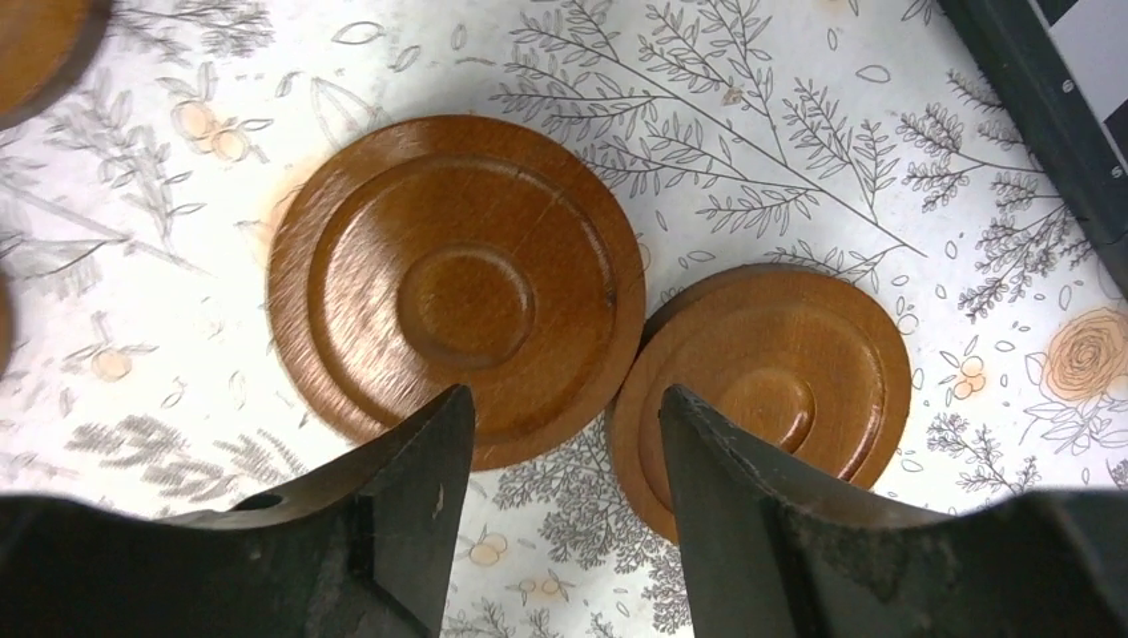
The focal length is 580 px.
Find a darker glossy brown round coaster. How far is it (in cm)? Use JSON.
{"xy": [456, 266], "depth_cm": 17.0}
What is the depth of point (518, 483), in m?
0.204
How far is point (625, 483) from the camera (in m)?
0.198
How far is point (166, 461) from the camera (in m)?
0.181
